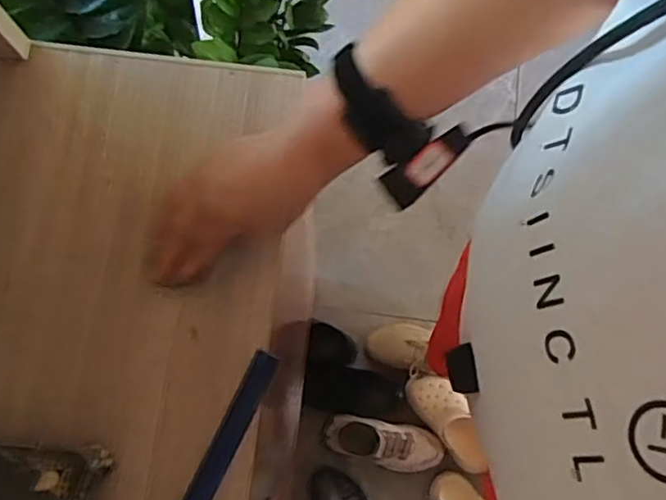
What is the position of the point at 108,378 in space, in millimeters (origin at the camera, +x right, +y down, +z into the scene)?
(-173, 99, 479)

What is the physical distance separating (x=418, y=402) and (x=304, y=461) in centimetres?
26.7

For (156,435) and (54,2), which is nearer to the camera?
(156,435)

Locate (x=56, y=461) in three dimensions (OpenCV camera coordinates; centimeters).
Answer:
(-18.1, 13.9, 40.5)

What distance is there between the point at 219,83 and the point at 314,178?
0.517 feet

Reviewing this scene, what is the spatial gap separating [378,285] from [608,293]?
1209mm

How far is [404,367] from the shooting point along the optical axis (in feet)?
4.24

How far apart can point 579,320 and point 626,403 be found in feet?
0.09

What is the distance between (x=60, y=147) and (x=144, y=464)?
0.869ft

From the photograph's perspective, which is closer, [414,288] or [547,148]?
[547,148]

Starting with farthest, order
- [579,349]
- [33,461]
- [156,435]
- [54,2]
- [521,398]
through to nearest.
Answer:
[54,2] → [156,435] → [33,461] → [521,398] → [579,349]

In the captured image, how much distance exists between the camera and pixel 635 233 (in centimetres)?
18.1

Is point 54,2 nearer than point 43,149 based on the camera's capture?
No

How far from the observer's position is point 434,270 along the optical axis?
4.626ft

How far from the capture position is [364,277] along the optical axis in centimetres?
139.1

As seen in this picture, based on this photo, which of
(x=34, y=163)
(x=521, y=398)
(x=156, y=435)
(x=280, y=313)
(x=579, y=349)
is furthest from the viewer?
(x=280, y=313)

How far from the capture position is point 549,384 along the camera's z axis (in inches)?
8.13

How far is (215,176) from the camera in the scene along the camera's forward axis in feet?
1.41

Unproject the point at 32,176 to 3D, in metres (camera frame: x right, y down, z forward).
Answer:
(-0.247, -0.060, 0.519)

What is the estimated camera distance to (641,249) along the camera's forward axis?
0.18 metres

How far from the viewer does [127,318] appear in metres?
0.49

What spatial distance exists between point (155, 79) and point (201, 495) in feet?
1.10

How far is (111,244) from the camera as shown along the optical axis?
502mm
